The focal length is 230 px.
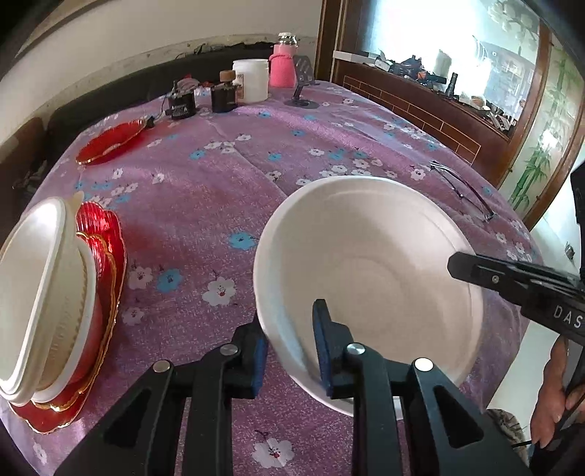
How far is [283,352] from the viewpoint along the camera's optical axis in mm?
88

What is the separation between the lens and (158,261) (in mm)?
169

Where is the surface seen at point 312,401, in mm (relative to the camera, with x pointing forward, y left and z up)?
(114, -12, -94)

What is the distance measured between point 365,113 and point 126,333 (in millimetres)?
575

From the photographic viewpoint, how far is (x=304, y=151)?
0.297 meters

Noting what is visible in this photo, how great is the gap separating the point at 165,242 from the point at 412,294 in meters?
0.215

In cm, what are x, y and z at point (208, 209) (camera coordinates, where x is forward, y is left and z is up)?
(21.1, 8.3, 3.7)

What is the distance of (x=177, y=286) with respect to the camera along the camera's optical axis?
15.7 cm

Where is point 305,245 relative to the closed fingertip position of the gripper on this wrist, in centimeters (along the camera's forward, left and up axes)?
(1.3, -0.9, 3.6)

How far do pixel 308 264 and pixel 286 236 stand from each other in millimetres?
30

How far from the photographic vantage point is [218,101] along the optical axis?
0.379 metres

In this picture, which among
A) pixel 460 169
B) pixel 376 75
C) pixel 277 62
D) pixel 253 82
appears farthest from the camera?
pixel 376 75

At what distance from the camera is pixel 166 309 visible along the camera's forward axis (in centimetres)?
14.4

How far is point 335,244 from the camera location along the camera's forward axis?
159 mm

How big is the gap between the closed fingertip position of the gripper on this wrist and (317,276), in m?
0.031

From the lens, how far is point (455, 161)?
0.349 m

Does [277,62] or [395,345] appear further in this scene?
[277,62]

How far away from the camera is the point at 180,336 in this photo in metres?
0.133

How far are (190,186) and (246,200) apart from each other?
74mm

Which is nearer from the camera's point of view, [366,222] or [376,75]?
[366,222]

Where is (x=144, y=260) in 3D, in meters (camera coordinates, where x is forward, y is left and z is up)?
(0.168, 0.130, -0.012)

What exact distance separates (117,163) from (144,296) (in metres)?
0.274

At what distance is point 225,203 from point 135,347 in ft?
0.520

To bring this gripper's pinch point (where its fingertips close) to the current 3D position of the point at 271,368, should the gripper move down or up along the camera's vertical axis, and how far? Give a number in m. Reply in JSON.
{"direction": "down", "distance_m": 0.041}

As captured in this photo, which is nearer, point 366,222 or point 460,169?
point 366,222

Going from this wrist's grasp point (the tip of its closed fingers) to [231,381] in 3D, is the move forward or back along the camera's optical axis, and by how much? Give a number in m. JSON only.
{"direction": "back", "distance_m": 0.066}

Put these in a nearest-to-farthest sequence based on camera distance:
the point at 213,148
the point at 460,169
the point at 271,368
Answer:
the point at 271,368, the point at 213,148, the point at 460,169
